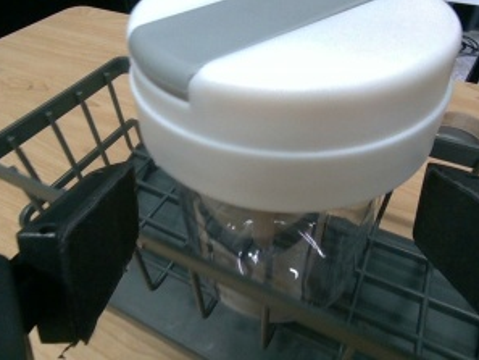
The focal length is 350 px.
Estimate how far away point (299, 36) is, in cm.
7.5
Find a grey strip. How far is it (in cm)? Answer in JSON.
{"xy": [176, 42], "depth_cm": 7.5}
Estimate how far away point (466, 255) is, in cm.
7.5
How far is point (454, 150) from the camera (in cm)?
13.3
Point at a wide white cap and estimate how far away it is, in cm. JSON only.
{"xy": [292, 129], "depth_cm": 6.5}
